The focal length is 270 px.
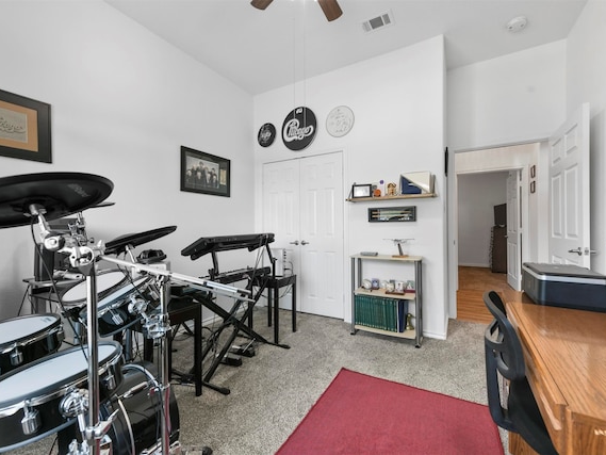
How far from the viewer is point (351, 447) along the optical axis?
1427mm

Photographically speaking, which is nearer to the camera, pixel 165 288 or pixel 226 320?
pixel 165 288

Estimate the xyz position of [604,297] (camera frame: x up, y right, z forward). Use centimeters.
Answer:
(-34, 147, 126)

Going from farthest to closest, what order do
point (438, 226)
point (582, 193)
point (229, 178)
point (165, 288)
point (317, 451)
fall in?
1. point (229, 178)
2. point (438, 226)
3. point (582, 193)
4. point (317, 451)
5. point (165, 288)

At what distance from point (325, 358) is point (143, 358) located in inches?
59.5

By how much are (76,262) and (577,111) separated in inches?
127

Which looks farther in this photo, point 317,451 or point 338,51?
point 338,51

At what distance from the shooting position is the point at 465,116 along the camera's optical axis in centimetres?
315

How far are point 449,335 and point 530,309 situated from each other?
5.64ft

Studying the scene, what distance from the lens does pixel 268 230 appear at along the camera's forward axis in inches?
153

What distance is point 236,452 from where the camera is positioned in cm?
142

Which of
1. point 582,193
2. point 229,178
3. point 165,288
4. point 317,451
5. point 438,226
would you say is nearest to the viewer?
point 165,288

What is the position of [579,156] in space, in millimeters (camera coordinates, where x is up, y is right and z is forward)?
(563, 2186, 2039)

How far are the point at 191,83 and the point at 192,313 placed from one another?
2616 millimetres

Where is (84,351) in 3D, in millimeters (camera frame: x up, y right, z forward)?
(-397, -700, 889)

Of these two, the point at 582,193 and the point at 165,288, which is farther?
the point at 582,193

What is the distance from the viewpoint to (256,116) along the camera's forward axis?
3.98 m

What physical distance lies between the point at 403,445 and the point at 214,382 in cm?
137

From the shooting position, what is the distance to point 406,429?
152cm

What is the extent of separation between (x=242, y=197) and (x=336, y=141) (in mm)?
1502

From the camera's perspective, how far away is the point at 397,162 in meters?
2.95

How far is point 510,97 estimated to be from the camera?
2928 millimetres

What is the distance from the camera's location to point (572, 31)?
8.23 ft
